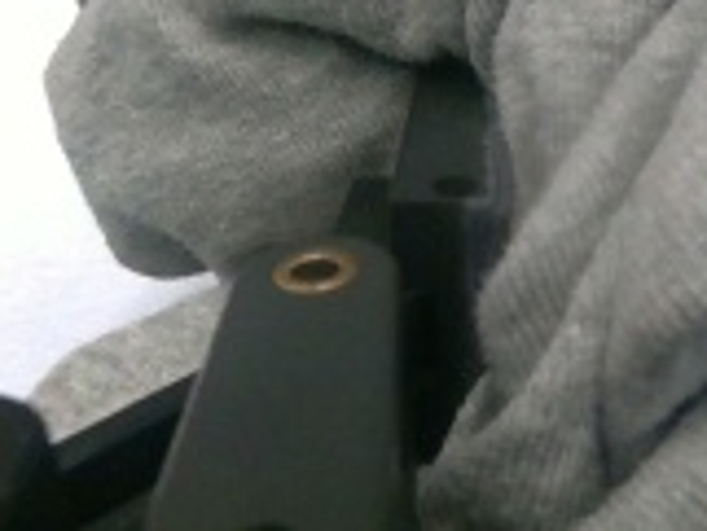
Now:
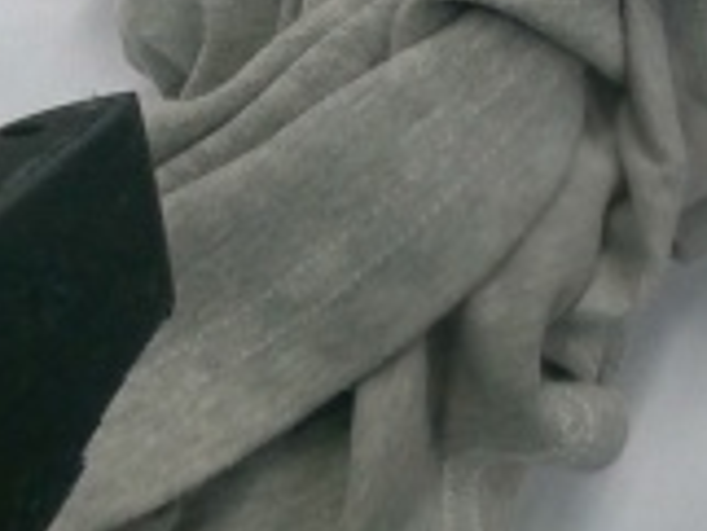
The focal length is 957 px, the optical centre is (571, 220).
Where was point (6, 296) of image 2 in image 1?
on the gripper
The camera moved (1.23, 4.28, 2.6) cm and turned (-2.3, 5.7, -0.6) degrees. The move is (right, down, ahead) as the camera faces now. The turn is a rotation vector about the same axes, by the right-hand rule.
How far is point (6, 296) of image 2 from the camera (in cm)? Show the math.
Same point in image 1: it moves with the camera, so can't triangulate
Estimated depth ≈ 6.8 cm
